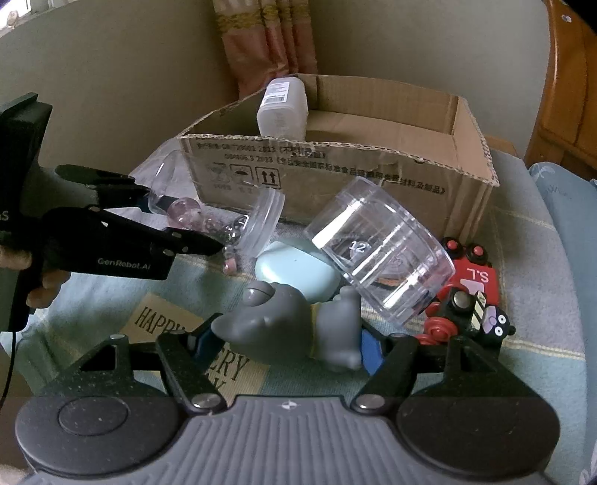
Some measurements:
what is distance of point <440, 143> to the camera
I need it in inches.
Approximately 11.9 inches.

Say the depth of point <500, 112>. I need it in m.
Approximately 0.609 metres.

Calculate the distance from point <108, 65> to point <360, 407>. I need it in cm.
Approximately 67.1 centimetres.

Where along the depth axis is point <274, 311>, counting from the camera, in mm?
Approximately 114 millimetres.

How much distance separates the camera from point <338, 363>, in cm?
Approximately 11.9 centimetres.

